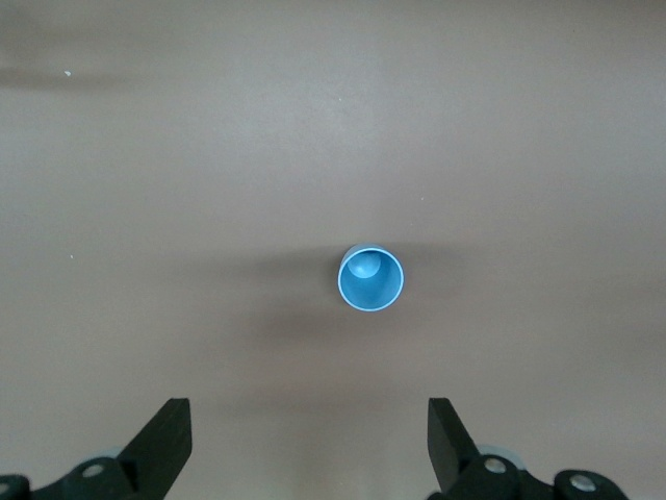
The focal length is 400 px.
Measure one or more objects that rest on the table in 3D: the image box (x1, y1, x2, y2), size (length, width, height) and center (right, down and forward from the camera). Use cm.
- blue plastic cup: [338, 244, 404, 311], [7.9, 7.8, 5.2], [5.0, 3.6, 54.6] cm

